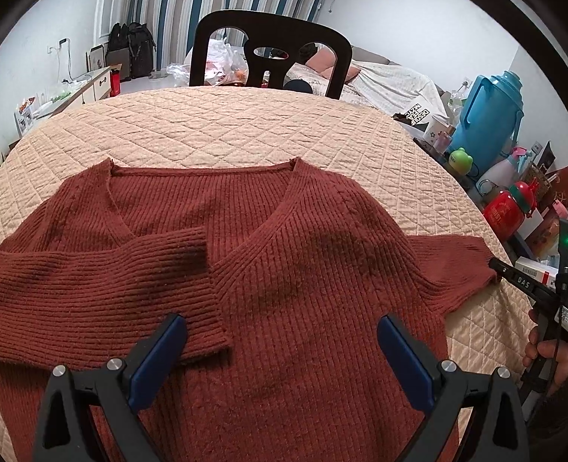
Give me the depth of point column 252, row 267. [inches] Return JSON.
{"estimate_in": 5.4}
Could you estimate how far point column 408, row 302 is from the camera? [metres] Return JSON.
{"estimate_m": 0.142}
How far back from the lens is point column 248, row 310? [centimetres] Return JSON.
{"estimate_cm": 12.2}
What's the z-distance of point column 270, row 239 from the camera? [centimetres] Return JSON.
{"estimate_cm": 15.1}
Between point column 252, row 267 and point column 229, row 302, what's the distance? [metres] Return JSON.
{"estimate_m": 0.026}
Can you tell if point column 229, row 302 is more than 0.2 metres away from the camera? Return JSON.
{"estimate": false}
